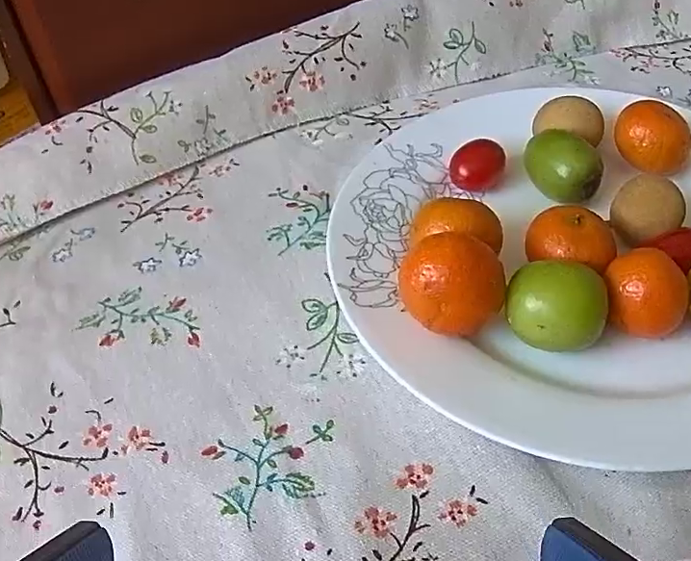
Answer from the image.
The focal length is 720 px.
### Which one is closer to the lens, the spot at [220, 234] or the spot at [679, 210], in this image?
the spot at [679, 210]

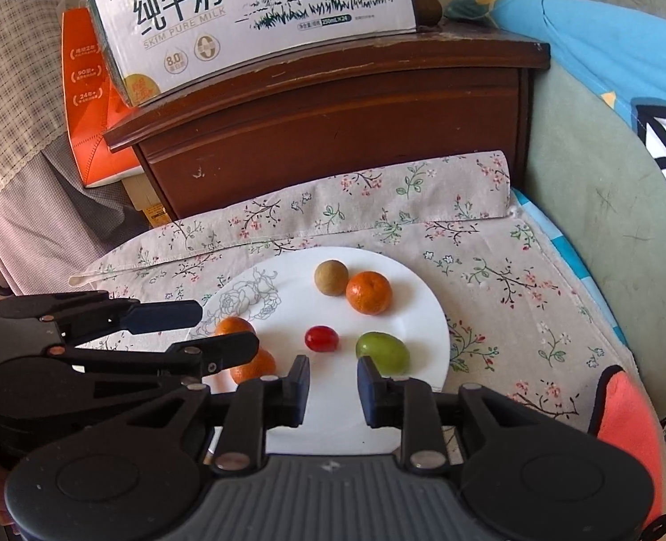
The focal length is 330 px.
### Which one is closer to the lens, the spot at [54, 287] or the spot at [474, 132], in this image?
the spot at [474, 132]

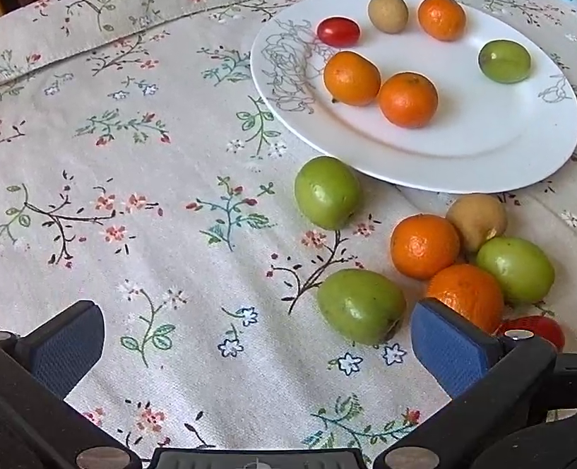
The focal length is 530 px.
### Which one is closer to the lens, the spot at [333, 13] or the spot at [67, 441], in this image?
the spot at [67, 441]

